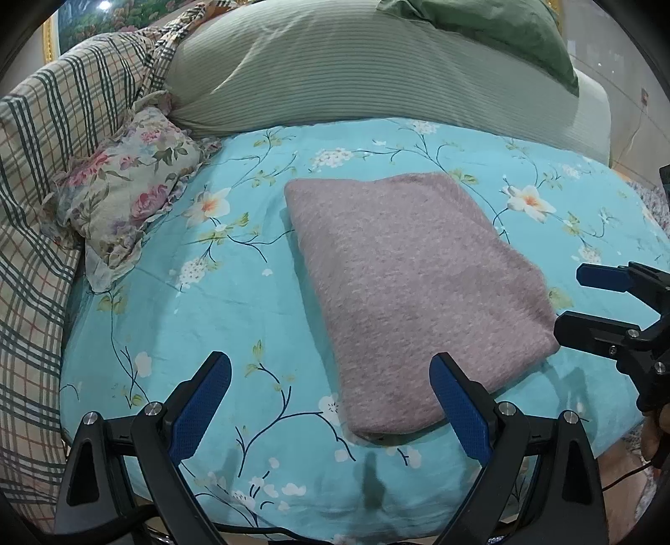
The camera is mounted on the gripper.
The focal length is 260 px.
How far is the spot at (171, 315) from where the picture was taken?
26.4 cm
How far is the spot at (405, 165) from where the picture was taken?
41.7 cm
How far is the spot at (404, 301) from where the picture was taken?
19.8 cm
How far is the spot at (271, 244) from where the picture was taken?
32.5 cm
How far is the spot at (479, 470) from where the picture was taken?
13.9 cm
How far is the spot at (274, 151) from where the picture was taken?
47.5 cm
